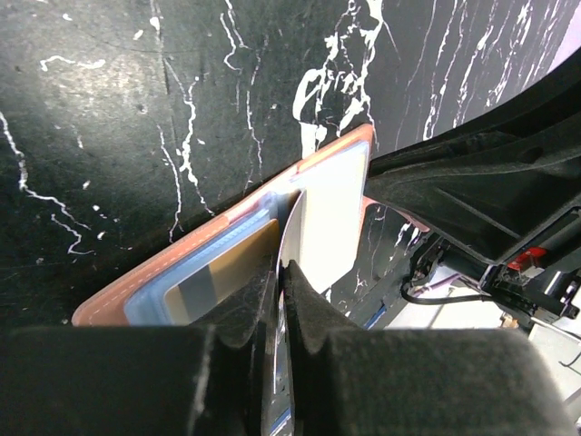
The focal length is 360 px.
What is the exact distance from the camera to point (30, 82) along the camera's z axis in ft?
0.244

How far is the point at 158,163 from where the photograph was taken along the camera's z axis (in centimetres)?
10.6

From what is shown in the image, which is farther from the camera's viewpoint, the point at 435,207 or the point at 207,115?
the point at 435,207

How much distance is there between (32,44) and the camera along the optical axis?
0.072m

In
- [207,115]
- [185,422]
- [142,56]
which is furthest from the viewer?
[207,115]

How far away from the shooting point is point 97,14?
78 mm

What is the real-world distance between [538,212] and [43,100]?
0.190 meters

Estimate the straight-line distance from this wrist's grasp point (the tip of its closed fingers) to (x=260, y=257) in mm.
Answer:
10

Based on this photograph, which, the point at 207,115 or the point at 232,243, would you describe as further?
the point at 232,243

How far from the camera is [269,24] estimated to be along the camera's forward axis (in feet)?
0.371

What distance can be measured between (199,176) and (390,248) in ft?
0.784

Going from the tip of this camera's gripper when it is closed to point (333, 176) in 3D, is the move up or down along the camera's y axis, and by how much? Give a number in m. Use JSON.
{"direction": "up", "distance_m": 0.040}

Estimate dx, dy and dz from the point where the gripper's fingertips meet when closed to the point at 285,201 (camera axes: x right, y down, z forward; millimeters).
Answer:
(2, -27, 6)

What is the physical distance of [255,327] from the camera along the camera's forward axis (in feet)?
0.254

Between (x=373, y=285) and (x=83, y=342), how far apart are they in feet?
1.057

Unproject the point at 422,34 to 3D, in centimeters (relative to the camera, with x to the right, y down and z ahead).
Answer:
(7.4, -10.0, 18.9)

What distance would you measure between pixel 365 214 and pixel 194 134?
0.514 feet

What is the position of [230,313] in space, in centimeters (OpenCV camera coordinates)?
(-1.3, 2.3, 8.7)

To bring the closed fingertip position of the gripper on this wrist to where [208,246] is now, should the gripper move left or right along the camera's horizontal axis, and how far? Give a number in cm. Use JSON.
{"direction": "left", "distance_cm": 2.5}

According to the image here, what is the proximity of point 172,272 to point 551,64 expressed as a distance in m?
0.614

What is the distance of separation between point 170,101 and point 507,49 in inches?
13.22

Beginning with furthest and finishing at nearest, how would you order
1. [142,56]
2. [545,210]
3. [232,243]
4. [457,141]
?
[457,141] > [545,210] > [232,243] > [142,56]

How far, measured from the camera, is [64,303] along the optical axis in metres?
0.103

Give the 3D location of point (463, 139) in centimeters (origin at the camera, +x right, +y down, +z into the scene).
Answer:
(9.0, -4.0, 17.6)

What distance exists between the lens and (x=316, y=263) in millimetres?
201

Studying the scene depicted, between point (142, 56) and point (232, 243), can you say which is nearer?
point (142, 56)

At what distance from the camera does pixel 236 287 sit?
149 millimetres
